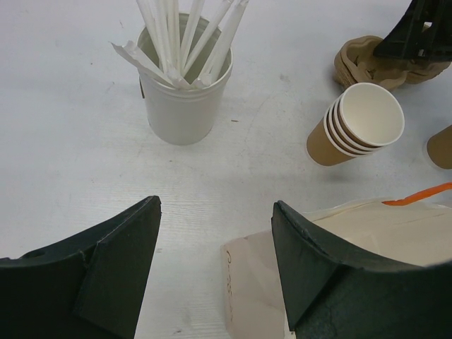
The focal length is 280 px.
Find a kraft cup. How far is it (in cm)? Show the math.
Position in the image: (369, 111)
Edge pixels: (355, 84), (385, 144)
Apparent size = sqrt((385 - 355)^2 + (144 - 84)^2) = 67 px
True size ≈ 8.5 cm
Depth = focal length * true size / apparent size = 280 * 8.5 / 67 = 35.5 cm
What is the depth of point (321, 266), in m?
0.072
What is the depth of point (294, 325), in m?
0.100
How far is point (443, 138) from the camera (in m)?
0.459
